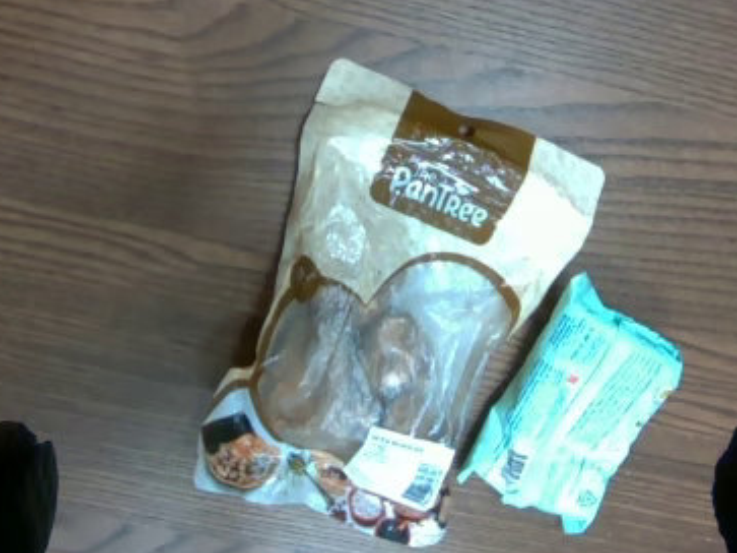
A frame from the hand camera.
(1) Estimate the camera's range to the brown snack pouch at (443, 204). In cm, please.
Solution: 33.5 centimeters
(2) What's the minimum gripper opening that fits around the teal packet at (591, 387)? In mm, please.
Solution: 70 millimeters
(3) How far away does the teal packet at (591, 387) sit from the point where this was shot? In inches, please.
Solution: 13.3 inches
